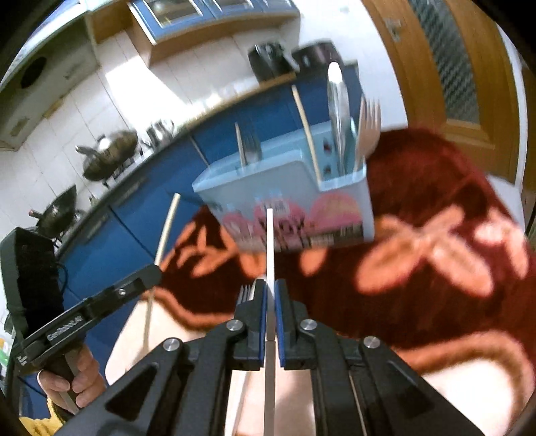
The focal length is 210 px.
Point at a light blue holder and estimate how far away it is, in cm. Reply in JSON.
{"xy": [330, 212], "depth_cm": 19.5}
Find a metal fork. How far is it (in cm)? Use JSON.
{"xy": [369, 114], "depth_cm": 13.6}
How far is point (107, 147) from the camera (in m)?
0.56
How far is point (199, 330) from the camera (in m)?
0.21
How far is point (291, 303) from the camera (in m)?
0.10
